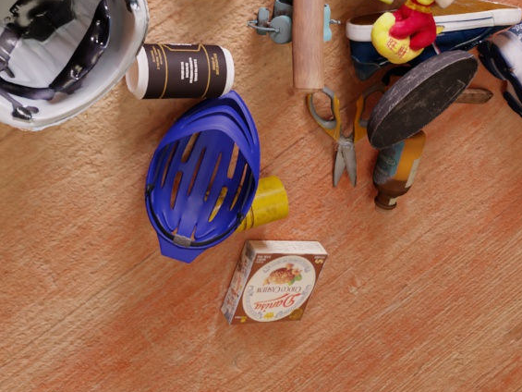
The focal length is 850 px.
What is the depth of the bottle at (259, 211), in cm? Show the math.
Edge pixels: (211, 216), (287, 195)
Actual size ≈ 11.8 cm
Size in the image = √((287 - 211)² + (216 - 195)²) = 79 px
Depth = focal length · actual size / size in the image = 850 · 11.8 / 79 = 127.0 cm
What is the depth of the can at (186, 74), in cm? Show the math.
Edge pixels: (125, 75), (234, 75)
Actual size ≈ 14.3 cm
Size in the image = 234 - 125 = 109 px
Depth = focal length · actual size / size in the image = 850 · 14.3 / 109 = 111.5 cm
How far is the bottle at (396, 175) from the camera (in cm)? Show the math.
Edge pixels: (411, 136), (388, 210)
Actual size ≈ 12.9 cm
Size in the image = √((411 - 388)² + (210 - 136)²) = 77 px
Depth = focal length · actual size / size in the image = 850 · 12.9 / 77 = 142.4 cm
